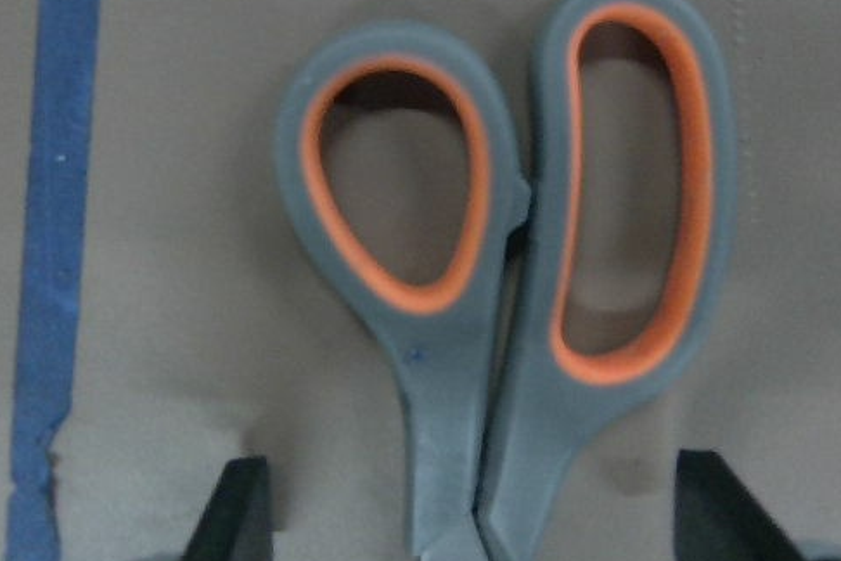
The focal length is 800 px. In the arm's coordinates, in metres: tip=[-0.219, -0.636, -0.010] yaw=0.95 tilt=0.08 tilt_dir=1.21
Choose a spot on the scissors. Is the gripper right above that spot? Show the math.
Scissors: at (492, 456)
Going straight down, the gripper lands at: (467, 485)
Error right in the picture ≈ 0.002 m
Error up in the picture ≈ 0.013 m
Picture right, in the arm's axes = (cos(yaw), sin(yaw)) = (cos(0.95), sin(0.95)) = (0.582, 0.813)
Picture up, in the arm's axes = (-sin(yaw), cos(yaw)) = (-0.813, 0.582)
Move = error right × picture right + error up × picture up = 0.002 × (0.582, 0.813) + 0.013 × (-0.813, 0.582) = (-0.009, 0.009) m
Goal = tip + move = (-0.219, -0.636) + (-0.009, 0.009) = (-0.228, -0.627) m
Distance to move = √((-0.009)² + 0.009²) = 0.013 m
Lined up (within 0.02 m)? 0.013 < 0.02, so yes
